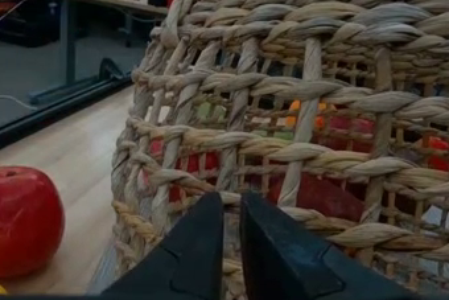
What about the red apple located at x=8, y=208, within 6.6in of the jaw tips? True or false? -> false
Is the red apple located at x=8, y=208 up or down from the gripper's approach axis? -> down
